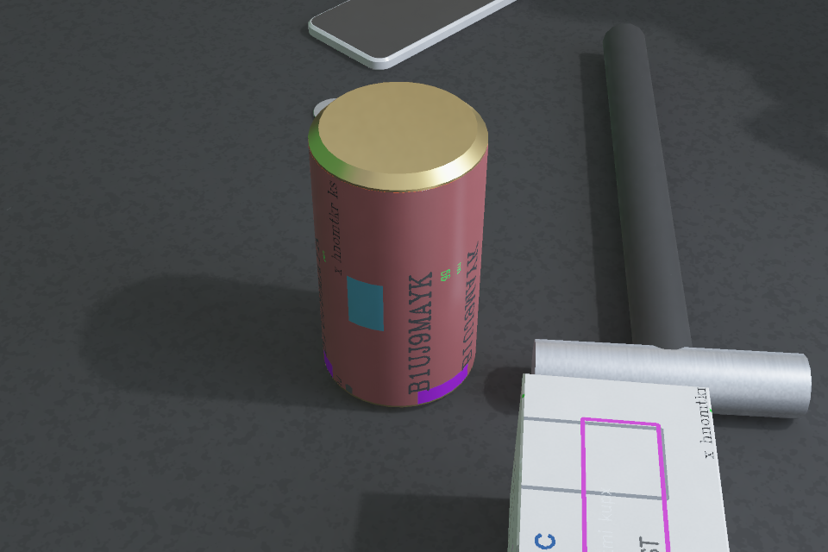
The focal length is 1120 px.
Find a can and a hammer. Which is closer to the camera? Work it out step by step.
Can: pixel (398, 239), depth ≈ 40.0 cm
Hammer: pixel (661, 274), depth ≈ 49.1 cm
Compare the depths: 40.0 < 49.1
Closer: can
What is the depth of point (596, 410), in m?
0.372
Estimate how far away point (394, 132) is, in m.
0.403
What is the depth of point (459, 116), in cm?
41.1
